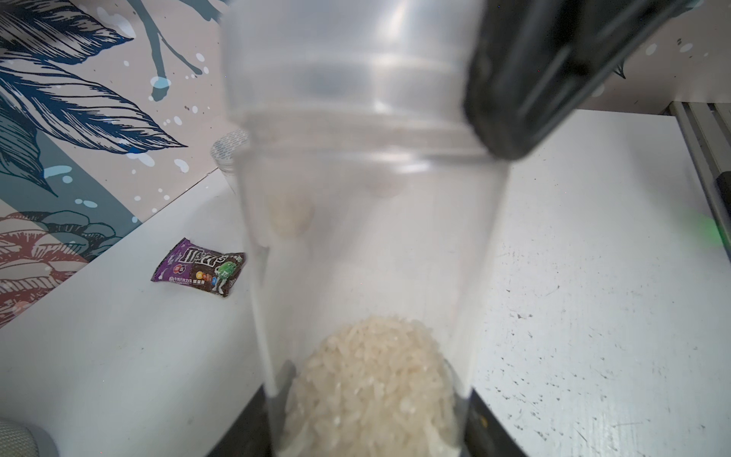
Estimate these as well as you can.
The surface at (84,261) from the surface at (624,224), distance? Tell me briefly.
=> ~0.754 metres
Give me the direct distance from the surface at (67,30) to the surface at (274,414). Tell me briefly.
=> approx 0.550 metres
Is the surface at (274,414) out past 0.1 metres from the camera? Reply YES or NO.
=> NO
In this picture, how far from the camera is the surface at (624,224)? Tell me briefly.
=> Approximately 0.292 metres.
Camera distance of the surface at (216,224)? Tell me briefly.
=> Its depth is about 0.395 metres.
For the log: distance between the surface at (216,224) and the surface at (69,132)? Tell me briefly.
=> Close to 0.235 metres.
Tell which is farther away: the surface at (84,261) or the surface at (67,30). Tell me briefly.
=> The surface at (84,261) is the farther one.
The surface at (143,339) or the surface at (69,132): which one is nearer the camera? Tell me briefly.
=> That's the surface at (143,339).
